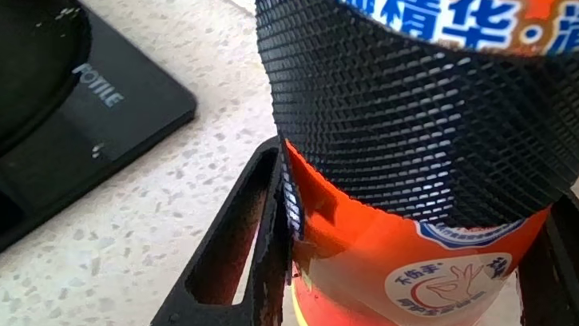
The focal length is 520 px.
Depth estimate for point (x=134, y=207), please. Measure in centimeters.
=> 19.6cm.
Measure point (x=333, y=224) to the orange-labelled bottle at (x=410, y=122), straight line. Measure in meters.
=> 0.031m.
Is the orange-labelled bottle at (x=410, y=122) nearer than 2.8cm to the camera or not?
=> No.
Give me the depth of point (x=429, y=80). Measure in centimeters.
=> 6.1cm.
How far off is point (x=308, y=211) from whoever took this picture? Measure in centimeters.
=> 9.6cm.
